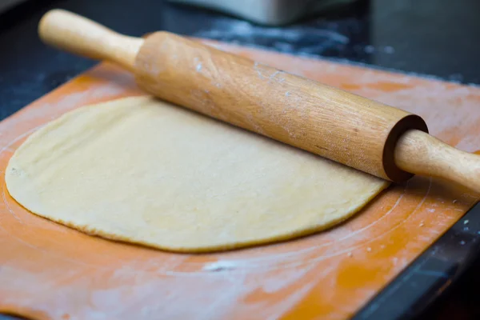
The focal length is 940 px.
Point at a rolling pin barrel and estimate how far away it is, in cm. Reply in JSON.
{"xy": [276, 104], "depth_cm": 67.2}
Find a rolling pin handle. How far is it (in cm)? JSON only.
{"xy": [88, 38], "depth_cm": 79.0}
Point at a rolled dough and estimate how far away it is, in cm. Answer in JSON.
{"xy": [178, 180], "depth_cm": 64.9}
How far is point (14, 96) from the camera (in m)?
0.814
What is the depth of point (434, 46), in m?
0.875
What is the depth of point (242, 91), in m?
0.689
